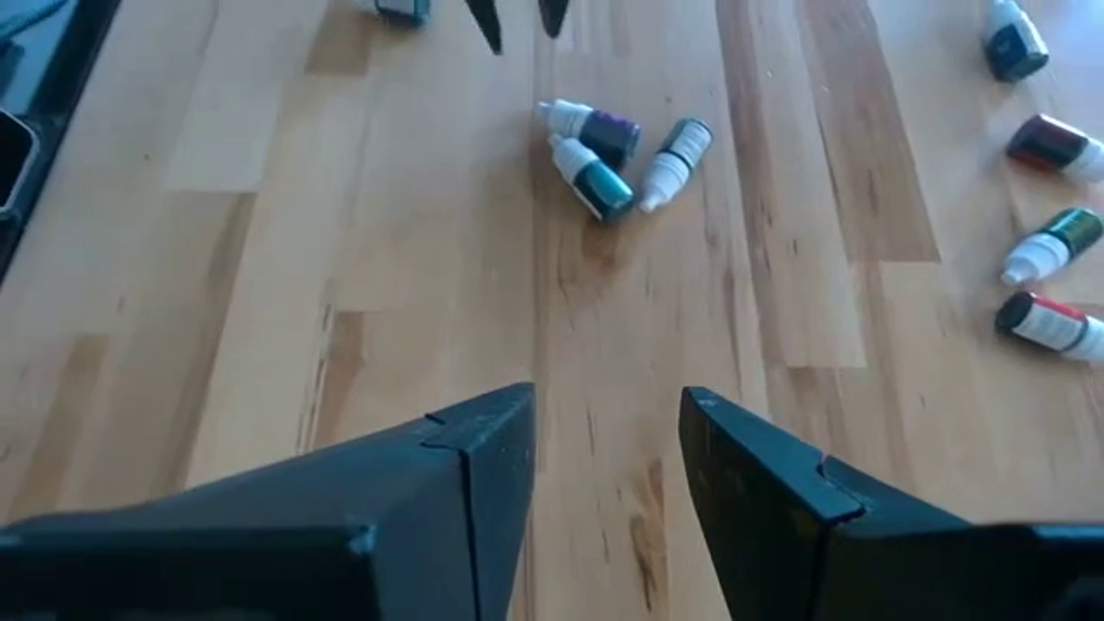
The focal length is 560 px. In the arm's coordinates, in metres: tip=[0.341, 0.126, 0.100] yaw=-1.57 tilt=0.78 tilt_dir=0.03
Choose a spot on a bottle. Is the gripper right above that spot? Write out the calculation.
Bottle: pixel (604, 190)
Spot straight below the gripper: (599, 482)
Gap right in the picture ≈ 0.004 m
Gap up in the picture ≈ 0.117 m
Picture right, in the arm's axes = (cos(yaw), sin(yaw)) = (cos(-1.57), sin(-1.57)) = (0.001, -1.000)
Picture up, in the arm's axes = (-sin(yaw), cos(yaw)) = (1.000, 0.001)
Move = gap right * picture right + gap up * picture up = 0.004 * (0.001, -1.000) + 0.117 * (1.000, 0.001) = (0.117, -0.004) m
Target = tip + move = (0.341, 0.126) + (0.117, -0.004) = (0.458, 0.122) m
Distance to move = sqrt(0.117^2 + (-0.004)^2) = 0.117 m
Lined up (within 0.02 m)? 0.117 >= 0.02, so no
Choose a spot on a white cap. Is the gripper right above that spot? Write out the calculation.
White cap: pixel (1037, 259)
Spot straight below the gripper: (599, 482)
Gap right in the picture ≈ 0.187 m
Gap up in the picture ≈ 0.089 m
Picture right, in the arm's axes = (cos(yaw), sin(yaw)) = (cos(-1.57), sin(-1.57)) = (0.001, -1.000)
Picture up, in the arm's axes = (-sin(yaw), cos(yaw)) = (1.000, 0.001)
Move = gap right * picture right + gap up * picture up = 0.187 * (0.001, -1.000) + 0.089 * (1.000, 0.001) = (0.089, -0.187) m
Target = tip + move = (0.341, 0.126) + (0.089, -0.187) = (0.430, -0.061) m
Distance to move = sqrt(0.089^2 + (-0.187)^2) = 0.207 m
Lined up (within 0.02 m)? 0.207 >= 0.02, so no
